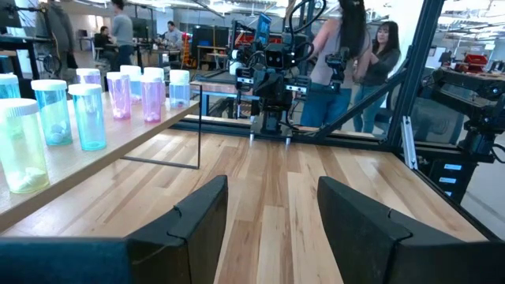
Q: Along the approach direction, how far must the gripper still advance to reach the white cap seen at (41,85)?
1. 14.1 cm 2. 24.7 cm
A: 1
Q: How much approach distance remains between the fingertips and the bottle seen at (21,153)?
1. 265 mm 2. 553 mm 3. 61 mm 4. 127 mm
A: 3
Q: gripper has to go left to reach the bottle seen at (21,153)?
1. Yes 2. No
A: 1
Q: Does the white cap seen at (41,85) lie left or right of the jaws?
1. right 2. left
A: 2
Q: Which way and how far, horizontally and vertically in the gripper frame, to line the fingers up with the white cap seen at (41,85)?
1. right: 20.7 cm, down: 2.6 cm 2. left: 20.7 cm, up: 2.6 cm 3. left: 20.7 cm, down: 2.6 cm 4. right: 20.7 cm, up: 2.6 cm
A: 2
